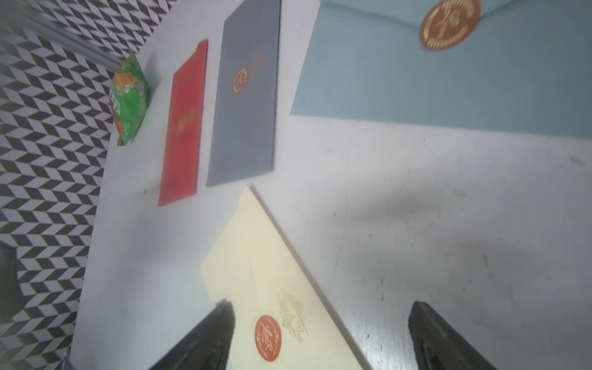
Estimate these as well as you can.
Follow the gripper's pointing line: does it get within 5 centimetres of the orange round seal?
No
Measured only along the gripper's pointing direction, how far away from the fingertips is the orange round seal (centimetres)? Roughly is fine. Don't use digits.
Three centimetres
